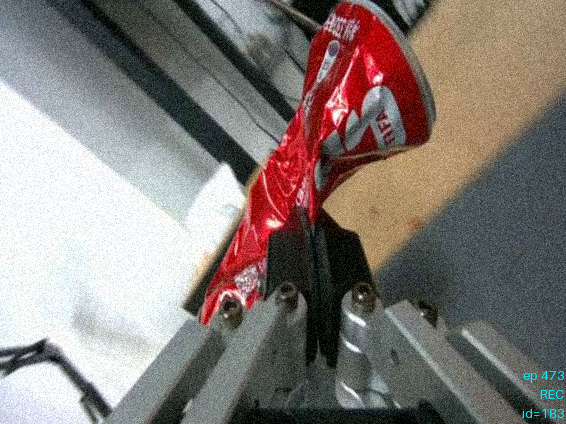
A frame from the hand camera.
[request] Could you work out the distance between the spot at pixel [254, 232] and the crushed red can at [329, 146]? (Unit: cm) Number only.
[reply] 5.7
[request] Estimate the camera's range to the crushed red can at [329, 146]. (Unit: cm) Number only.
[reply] 12.2
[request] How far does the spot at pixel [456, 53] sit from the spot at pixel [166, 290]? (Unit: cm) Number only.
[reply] 56.8
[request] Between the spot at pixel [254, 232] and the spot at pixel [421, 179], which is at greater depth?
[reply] spot at pixel [421, 179]
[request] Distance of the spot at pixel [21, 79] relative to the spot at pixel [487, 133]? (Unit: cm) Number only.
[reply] 65.6
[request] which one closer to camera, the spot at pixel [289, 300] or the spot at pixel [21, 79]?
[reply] spot at pixel [289, 300]
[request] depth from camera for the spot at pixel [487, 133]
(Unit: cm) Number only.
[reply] 21.9
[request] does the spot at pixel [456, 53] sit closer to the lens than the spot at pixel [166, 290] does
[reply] yes
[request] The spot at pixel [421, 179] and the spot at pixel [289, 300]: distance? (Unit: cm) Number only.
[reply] 21.2
